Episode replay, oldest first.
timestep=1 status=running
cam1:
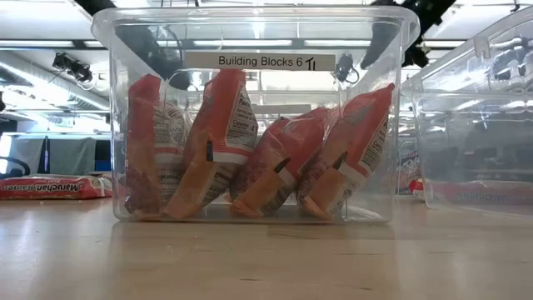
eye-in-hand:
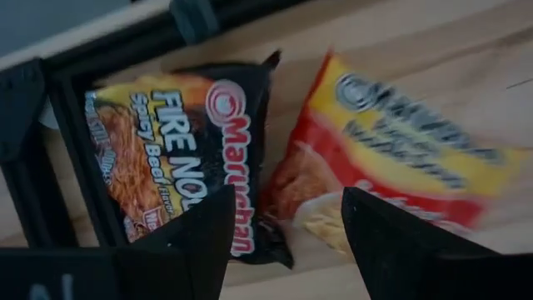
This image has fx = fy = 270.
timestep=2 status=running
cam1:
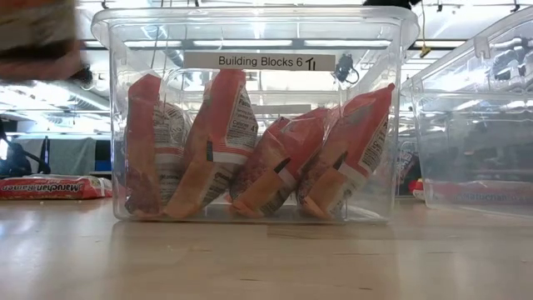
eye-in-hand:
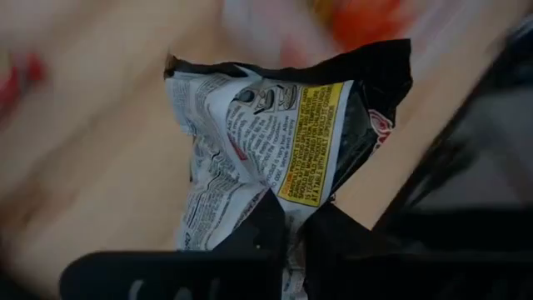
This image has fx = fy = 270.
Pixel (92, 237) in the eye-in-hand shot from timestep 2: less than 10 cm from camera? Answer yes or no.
No

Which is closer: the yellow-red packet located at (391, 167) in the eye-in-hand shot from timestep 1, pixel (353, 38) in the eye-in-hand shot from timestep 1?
The yellow-red packet located at (391, 167) in the eye-in-hand shot from timestep 1

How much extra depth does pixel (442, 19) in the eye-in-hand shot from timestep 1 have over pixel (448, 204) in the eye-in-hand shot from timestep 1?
Around 2.4 cm

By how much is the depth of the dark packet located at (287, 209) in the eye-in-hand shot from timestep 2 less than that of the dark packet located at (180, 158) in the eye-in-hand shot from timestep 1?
6.1 cm

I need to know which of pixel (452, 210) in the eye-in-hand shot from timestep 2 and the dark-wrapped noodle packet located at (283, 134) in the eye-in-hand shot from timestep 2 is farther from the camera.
Pixel (452, 210) in the eye-in-hand shot from timestep 2

